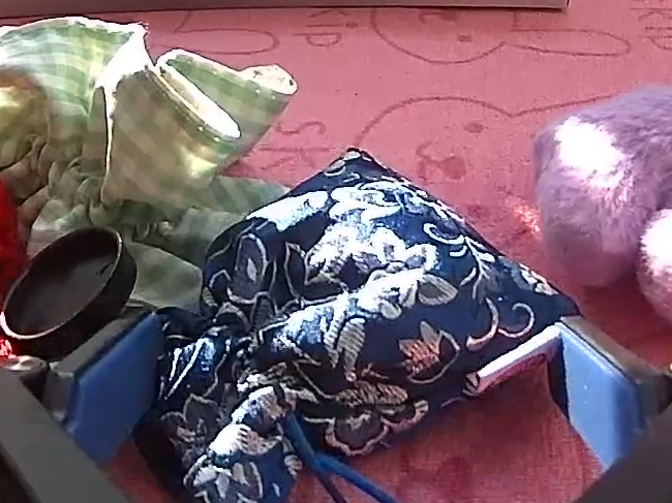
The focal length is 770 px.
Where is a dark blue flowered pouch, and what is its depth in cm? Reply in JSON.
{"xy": [357, 281], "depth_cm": 15.1}
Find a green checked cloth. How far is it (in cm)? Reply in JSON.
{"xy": [88, 116], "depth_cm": 18.8}
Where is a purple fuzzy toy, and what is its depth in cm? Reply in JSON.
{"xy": [667, 198], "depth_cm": 17.6}
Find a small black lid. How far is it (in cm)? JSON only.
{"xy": [72, 281], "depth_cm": 14.2}
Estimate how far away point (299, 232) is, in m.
0.161
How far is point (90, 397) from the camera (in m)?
0.104
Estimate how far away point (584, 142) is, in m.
0.187
